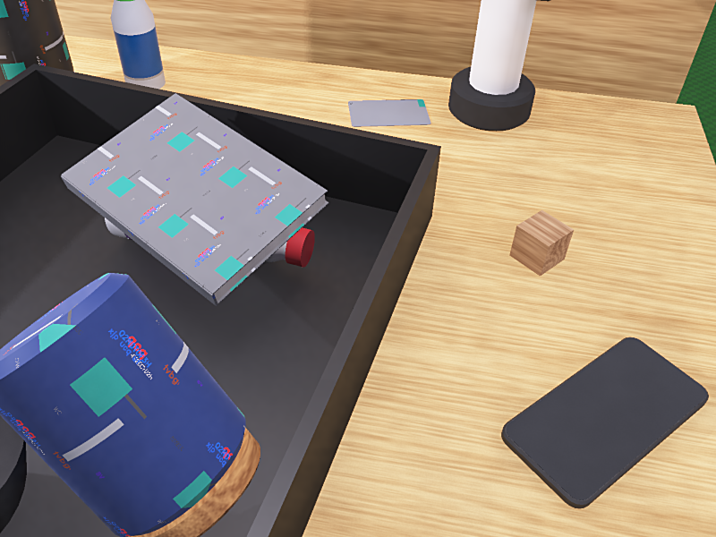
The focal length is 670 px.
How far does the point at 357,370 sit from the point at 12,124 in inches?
16.60

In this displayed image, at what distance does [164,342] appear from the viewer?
1.070 ft

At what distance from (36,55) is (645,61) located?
70.2 centimetres

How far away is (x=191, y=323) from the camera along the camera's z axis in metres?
0.507

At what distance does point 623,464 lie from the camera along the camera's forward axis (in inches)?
16.69

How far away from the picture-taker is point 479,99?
0.700m

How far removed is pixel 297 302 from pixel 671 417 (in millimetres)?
277

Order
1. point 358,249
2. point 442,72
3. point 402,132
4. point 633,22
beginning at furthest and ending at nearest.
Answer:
point 442,72, point 633,22, point 402,132, point 358,249

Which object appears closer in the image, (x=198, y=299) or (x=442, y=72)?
(x=198, y=299)

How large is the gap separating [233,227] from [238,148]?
80 millimetres

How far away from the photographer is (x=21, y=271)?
54.2 centimetres

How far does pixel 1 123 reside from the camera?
61.2 centimetres

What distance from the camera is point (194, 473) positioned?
318 millimetres

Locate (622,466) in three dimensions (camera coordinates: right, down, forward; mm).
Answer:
(166, 124, 423)

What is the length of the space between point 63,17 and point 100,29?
0.054 m

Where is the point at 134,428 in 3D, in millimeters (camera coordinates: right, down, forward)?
(-101, 72, 305)

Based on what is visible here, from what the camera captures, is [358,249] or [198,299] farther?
[358,249]

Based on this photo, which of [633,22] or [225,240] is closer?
[225,240]

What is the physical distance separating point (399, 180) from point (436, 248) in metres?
0.067

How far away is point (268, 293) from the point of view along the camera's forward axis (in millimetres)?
532

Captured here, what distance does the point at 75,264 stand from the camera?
55.0 cm

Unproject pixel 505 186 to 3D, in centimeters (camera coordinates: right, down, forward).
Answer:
(14.2, -7.9, 64.9)

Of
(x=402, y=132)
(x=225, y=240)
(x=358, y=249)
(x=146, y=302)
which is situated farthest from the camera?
(x=402, y=132)
